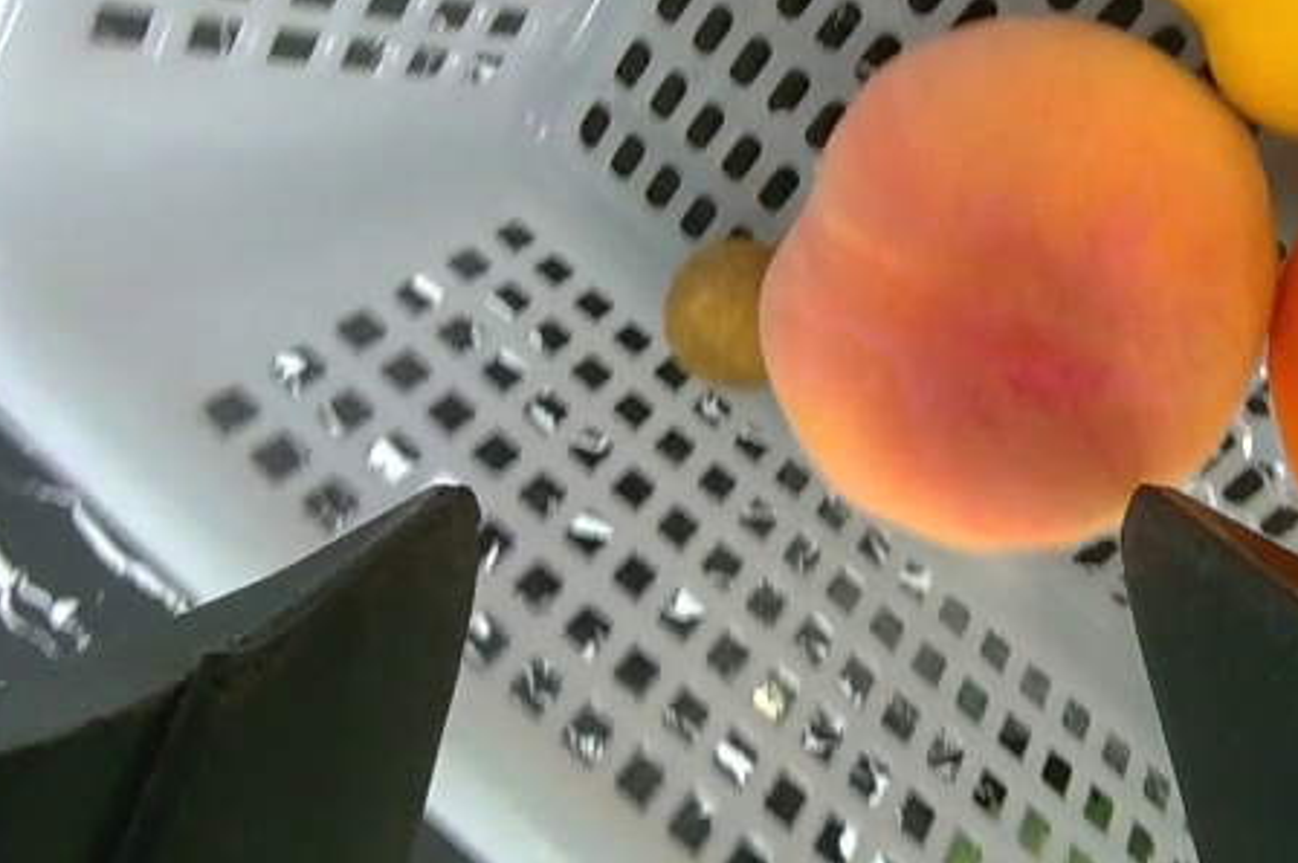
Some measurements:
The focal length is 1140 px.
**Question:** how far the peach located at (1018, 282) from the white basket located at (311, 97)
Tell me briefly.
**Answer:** ~12.2 centimetres

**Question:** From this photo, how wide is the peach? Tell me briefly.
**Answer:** About 6.7 centimetres.

